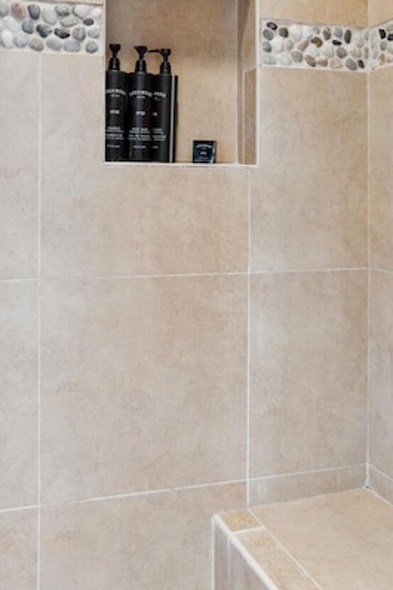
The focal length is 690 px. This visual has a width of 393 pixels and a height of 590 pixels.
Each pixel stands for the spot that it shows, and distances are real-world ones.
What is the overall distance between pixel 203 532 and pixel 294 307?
525mm

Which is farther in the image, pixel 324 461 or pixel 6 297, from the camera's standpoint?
pixel 324 461

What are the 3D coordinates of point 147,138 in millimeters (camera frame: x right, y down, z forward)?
(-107, -344, 1473)

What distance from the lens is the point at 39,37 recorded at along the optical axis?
1.31 m

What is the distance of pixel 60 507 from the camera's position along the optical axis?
4.86 ft

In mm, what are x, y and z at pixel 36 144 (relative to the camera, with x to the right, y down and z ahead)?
(-322, -304, 1341)

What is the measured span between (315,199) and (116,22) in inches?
23.9

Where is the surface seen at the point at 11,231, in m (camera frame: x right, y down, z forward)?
(-0.37, -0.13, 1.35)

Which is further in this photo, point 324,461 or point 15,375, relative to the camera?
point 324,461

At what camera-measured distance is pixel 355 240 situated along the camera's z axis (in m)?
1.67

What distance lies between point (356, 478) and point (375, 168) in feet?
2.40

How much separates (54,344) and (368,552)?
74cm

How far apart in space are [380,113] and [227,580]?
3.50 feet

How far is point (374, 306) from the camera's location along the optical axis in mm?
1690

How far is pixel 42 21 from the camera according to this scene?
130 centimetres

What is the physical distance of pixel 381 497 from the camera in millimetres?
1734

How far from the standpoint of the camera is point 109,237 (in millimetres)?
1429

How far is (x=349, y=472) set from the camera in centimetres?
175

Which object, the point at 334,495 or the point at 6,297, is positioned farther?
the point at 334,495

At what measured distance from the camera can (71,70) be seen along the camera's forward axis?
4.41ft

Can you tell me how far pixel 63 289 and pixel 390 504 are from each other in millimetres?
892
